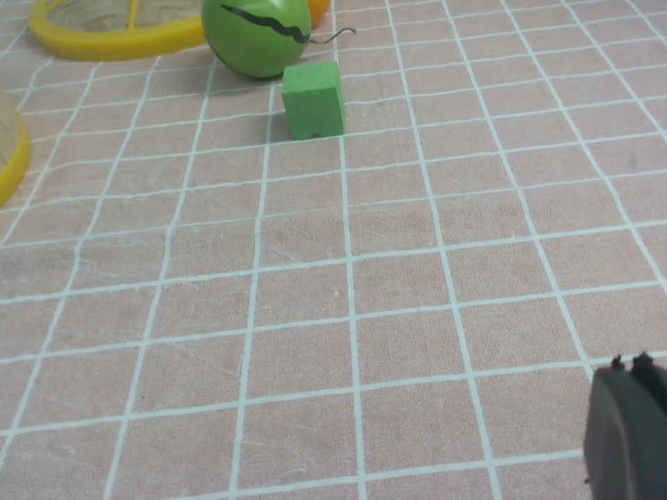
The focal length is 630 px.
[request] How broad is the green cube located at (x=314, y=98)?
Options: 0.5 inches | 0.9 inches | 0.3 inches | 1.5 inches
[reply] 1.5 inches
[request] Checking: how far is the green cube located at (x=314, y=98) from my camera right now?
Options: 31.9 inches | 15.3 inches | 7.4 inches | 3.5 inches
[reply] 15.3 inches
